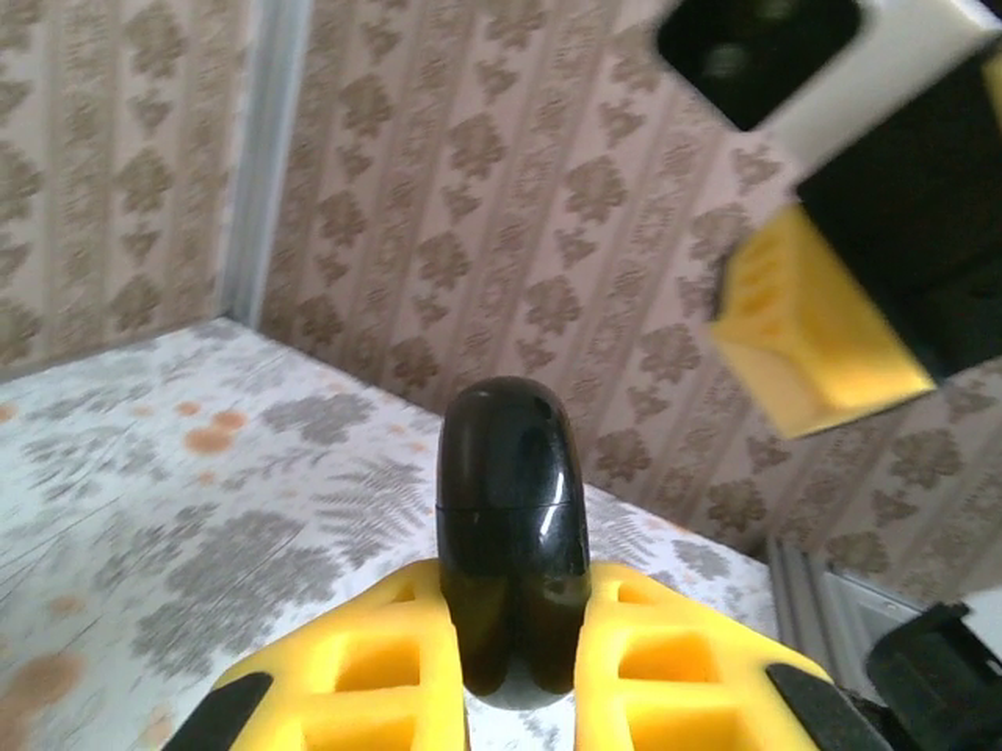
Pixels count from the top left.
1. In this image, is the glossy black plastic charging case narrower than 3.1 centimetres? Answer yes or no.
Yes
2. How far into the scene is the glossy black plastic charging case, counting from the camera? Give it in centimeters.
Roughly 7.3 centimetres.
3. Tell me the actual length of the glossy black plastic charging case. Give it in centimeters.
close to 4.4 centimetres
